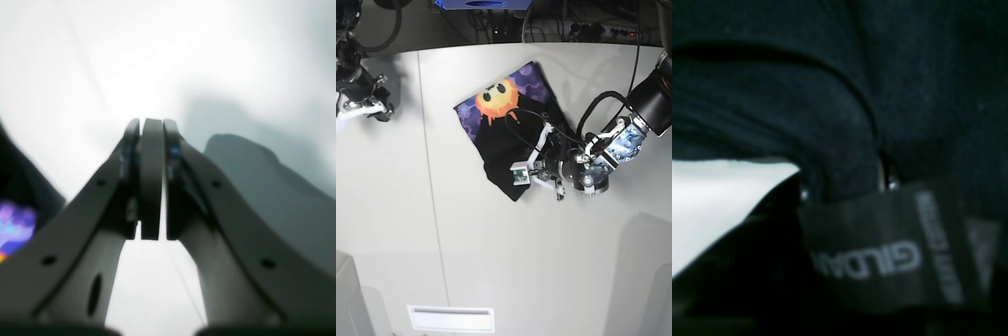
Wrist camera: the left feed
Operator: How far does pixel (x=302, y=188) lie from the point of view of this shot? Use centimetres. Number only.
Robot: 14.3
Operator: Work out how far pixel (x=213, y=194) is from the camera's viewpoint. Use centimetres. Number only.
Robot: 8.0
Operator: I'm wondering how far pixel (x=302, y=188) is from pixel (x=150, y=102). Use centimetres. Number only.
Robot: 9.9
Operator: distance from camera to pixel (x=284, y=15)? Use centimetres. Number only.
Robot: 12.8
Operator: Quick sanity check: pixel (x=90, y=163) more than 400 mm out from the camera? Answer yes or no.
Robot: no
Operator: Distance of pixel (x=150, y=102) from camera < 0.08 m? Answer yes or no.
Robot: no
